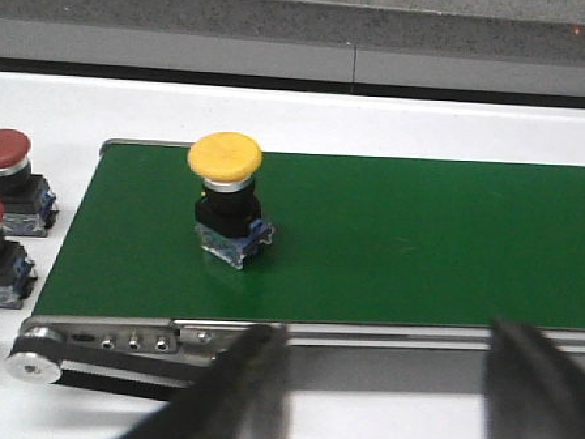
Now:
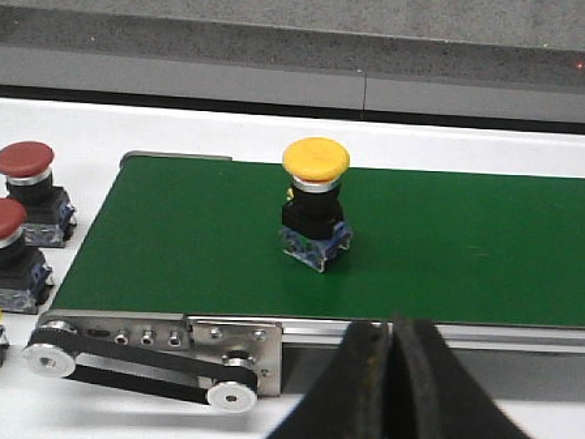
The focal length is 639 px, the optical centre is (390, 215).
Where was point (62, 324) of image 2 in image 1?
[45, 331]
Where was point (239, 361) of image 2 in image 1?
hidden
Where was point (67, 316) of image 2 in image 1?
[50, 323]
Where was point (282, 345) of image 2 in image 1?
hidden
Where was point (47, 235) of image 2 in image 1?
[28, 225]
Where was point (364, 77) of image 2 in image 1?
[354, 50]
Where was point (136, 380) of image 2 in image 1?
[125, 384]
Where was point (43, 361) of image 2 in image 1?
[28, 369]
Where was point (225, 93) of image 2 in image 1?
[209, 65]
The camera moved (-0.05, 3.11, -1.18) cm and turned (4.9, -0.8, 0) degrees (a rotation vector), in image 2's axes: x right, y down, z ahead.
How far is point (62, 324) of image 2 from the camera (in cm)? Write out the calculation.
In image 1: (45, 331)
Lens distortion: small
Corrected for the turn = (45, 331) rotated by (-4.9, 0.8, 0) degrees = (50, 387)
Parallax in y = 387 - 324 = 63 px
Pixels from centre = 387 - 215 = 172 px
Depth = (focal length × move down - pixels from centre × move ahead) / parallax = (639 × 3.11 - 172 × (-1.18)) / 63 = (1987.29 - (-202.96)) / 63 = 2190.25 / 63 = 34.8 cm
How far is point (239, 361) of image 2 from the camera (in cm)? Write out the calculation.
In image 1: hidden, so can't triangulate
Estimated depth ≈ 36.8 cm
